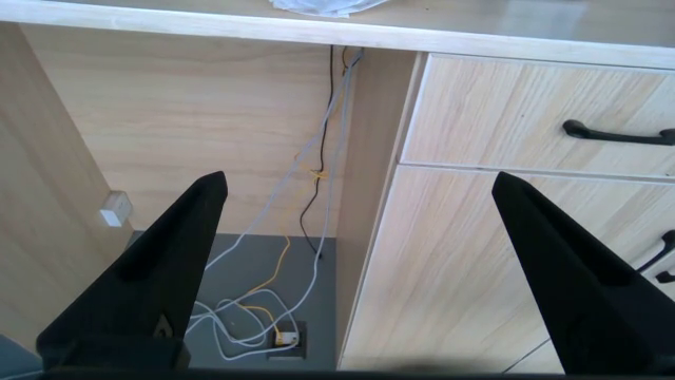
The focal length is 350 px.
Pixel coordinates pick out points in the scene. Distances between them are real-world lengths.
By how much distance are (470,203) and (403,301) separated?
265 millimetres

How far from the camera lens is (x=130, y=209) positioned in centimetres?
112.5

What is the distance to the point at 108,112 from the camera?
88.5cm

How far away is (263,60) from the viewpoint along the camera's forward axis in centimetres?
79.4

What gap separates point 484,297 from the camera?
23.81 inches

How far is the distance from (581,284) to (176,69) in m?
0.904

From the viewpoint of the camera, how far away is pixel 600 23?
0.333 meters

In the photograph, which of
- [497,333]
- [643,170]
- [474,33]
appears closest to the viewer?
[474,33]

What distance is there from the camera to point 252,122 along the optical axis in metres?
0.914

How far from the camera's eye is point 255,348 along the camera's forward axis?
1021mm

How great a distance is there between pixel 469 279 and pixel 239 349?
743mm

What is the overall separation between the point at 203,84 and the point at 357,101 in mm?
381

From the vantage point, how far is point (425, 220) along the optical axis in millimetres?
446

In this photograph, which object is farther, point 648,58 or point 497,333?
point 497,333

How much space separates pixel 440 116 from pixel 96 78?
2.805 feet

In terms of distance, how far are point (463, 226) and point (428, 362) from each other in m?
0.547

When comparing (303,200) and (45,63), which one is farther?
(303,200)

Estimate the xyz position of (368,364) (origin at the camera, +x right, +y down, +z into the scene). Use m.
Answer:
(0.070, 0.405, 0.862)

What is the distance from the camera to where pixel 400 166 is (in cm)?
37.6

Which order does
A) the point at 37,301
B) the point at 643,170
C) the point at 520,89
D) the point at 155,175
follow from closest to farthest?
the point at 520,89 < the point at 643,170 < the point at 37,301 < the point at 155,175

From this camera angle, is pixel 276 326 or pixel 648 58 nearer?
pixel 648 58

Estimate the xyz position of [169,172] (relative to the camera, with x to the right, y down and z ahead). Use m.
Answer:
(-0.506, -0.079, 1.035)

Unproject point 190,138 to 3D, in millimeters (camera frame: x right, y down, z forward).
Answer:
(-407, -164, 950)
